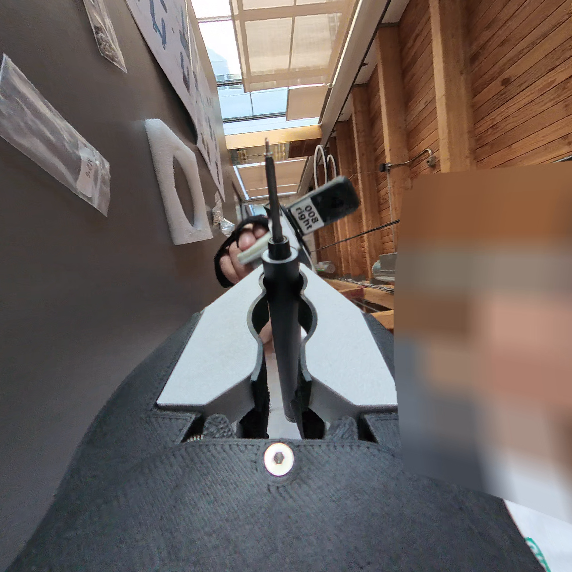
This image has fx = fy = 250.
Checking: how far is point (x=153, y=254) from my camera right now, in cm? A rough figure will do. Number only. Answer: 21
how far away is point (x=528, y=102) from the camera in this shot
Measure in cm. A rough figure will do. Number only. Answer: 206
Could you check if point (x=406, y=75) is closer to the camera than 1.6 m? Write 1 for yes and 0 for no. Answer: 0
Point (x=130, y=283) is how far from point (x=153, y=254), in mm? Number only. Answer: 45
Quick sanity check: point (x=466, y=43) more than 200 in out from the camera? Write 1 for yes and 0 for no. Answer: 0
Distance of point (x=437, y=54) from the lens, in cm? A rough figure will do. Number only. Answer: 259
